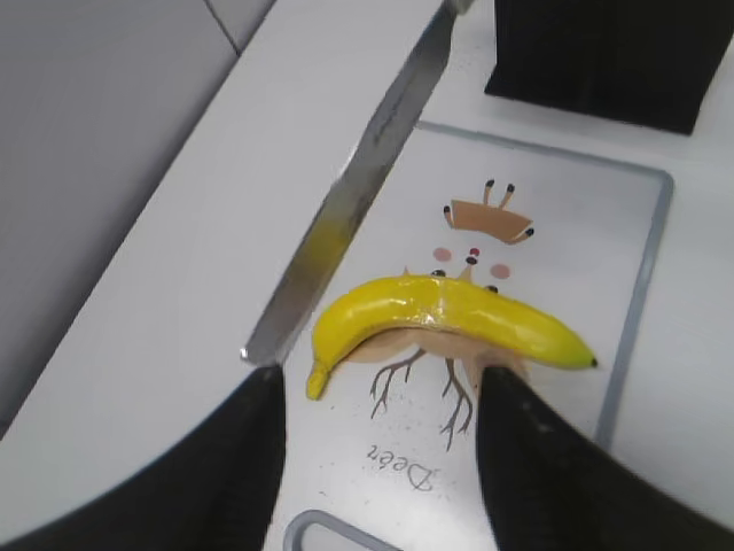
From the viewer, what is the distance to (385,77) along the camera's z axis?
48.6cm

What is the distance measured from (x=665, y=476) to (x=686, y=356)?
0.241 ft

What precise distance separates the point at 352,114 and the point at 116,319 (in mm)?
257

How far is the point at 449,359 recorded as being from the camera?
378 mm

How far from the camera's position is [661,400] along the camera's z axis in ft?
1.13

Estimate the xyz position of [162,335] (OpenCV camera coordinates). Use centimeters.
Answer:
(-16.2, 5.9, 44.2)

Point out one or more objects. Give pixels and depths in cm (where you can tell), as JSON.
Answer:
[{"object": "cleaver blade", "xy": [344, 207]}, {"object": "banana", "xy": [447, 315], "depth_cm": 36.0}]

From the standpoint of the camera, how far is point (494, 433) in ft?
0.34

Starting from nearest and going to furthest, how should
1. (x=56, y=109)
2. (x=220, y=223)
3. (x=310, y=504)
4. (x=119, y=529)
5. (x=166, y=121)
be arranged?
(x=119, y=529)
(x=310, y=504)
(x=56, y=109)
(x=220, y=223)
(x=166, y=121)

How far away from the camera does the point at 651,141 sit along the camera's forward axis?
408 mm

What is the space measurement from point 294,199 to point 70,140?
17.2 centimetres

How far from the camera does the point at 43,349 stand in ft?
1.55

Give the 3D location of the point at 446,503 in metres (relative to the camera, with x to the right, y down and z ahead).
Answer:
(0.047, 0.149, 0.345)

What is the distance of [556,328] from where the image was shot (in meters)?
0.34

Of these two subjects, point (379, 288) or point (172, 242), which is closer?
point (379, 288)

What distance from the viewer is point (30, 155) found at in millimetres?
405

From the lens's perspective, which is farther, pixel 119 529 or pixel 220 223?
pixel 220 223
